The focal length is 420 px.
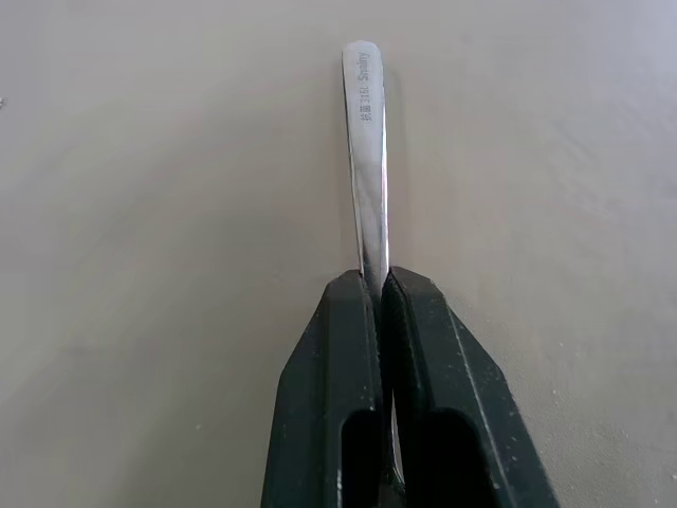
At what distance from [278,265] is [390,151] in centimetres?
4.4

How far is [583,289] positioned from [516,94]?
0.206 ft

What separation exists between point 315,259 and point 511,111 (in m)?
0.075

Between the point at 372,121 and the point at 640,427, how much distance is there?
9.5 cm

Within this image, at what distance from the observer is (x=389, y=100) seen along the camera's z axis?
124 millimetres

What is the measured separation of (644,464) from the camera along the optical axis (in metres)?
0.084

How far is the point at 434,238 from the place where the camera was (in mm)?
107

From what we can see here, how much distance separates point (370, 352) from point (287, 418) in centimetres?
1.6

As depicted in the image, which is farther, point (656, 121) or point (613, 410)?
point (656, 121)

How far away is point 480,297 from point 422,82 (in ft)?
0.224

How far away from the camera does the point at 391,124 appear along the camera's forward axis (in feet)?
0.394

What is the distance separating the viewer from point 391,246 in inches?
4.16

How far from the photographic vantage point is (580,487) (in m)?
0.082

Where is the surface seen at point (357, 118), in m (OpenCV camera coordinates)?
(0.004, -0.038, 0.116)

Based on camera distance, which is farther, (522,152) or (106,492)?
(522,152)

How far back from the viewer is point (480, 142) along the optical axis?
120mm

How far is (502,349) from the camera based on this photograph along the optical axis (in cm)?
9.6

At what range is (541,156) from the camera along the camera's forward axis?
0.119 m

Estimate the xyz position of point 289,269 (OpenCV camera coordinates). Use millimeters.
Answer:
(-13, 4, 103)

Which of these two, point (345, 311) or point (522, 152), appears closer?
point (345, 311)

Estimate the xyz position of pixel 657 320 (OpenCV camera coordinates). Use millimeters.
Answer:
(74, 15, 98)
